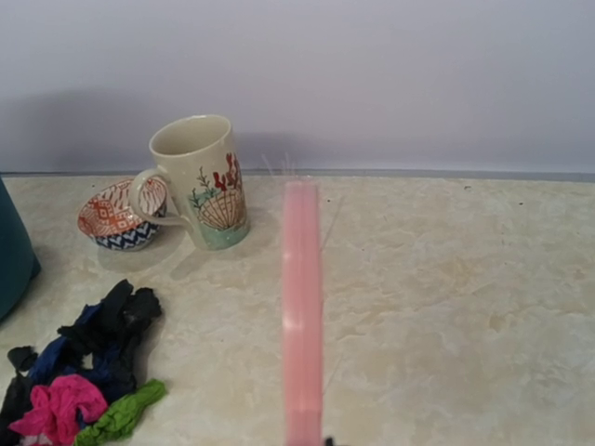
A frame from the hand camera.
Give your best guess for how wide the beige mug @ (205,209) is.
12.4 cm

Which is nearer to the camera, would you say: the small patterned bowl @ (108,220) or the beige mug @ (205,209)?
The beige mug

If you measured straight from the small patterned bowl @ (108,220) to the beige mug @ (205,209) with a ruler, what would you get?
17.1 cm

